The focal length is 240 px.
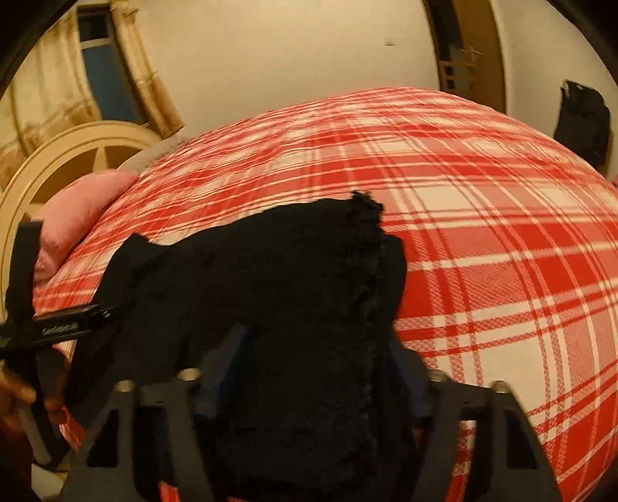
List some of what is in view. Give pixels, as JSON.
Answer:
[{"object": "frilly waistband", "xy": [367, 216]}, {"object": "pants", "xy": [278, 278]}]

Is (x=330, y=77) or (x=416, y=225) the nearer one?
(x=416, y=225)

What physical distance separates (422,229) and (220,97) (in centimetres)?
206.9

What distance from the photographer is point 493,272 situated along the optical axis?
12.6cm

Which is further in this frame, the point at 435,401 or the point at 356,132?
the point at 356,132

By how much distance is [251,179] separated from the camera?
34.9 cm

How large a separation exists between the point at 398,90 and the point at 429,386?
1262 mm

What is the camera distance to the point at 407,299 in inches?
5.27

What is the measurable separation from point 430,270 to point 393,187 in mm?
115

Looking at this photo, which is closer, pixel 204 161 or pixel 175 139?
pixel 204 161

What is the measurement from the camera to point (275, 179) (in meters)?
0.311

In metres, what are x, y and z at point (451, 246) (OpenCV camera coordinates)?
(0.101, -0.013, 0.151)

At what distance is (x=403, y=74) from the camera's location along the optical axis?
1.538 m

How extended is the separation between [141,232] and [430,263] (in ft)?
1.397

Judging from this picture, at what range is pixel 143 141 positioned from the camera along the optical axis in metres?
1.229

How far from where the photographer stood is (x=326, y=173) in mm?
280

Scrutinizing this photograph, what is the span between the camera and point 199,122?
1.573 m

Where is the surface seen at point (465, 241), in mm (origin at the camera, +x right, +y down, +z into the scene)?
(115, -18, 151)
